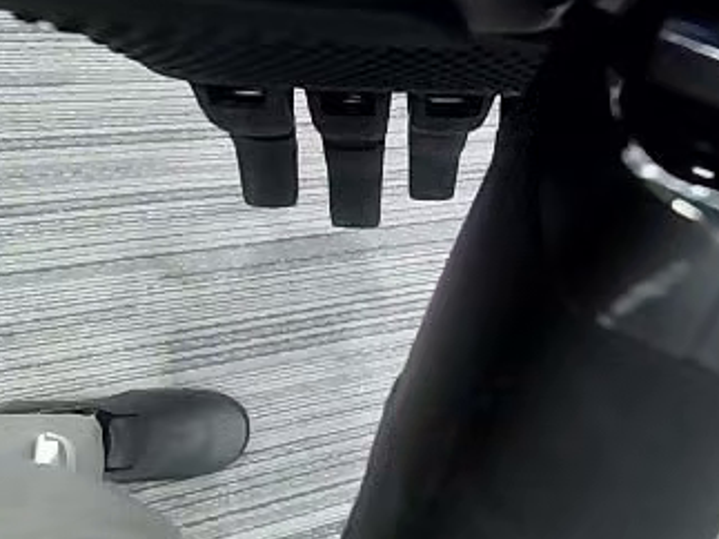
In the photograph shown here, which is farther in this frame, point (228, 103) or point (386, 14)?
point (228, 103)

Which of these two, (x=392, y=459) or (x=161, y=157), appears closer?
(x=392, y=459)

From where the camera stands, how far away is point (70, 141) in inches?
21.48

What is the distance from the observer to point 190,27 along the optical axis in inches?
2.75

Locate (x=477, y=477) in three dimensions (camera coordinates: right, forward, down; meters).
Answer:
(0.012, 0.070, 0.021)

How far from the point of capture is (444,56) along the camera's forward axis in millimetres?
74

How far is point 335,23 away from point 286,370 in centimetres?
52.1

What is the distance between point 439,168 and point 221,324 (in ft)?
1.39

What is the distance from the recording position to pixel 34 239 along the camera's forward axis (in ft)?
1.76

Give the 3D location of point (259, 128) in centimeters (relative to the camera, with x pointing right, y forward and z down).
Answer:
(-1.9, 13.1, -2.8)

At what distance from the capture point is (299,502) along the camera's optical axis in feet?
1.88

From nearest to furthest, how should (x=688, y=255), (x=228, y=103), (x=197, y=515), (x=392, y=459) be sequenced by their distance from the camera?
(x=688, y=255) → (x=392, y=459) → (x=228, y=103) → (x=197, y=515)

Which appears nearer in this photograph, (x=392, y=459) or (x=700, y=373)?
(x=700, y=373)

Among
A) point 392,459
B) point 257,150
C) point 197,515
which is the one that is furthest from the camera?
point 197,515

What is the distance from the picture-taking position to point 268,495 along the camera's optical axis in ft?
1.85

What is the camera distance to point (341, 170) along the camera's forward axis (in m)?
0.17

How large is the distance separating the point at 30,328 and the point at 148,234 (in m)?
0.10

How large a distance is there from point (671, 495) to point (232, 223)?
0.53 meters

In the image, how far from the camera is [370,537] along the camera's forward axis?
8.6 centimetres

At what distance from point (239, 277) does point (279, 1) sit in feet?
1.69

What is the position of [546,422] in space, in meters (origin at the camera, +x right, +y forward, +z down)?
(0.018, 0.064, 0.014)

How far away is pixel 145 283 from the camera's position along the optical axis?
0.55 meters
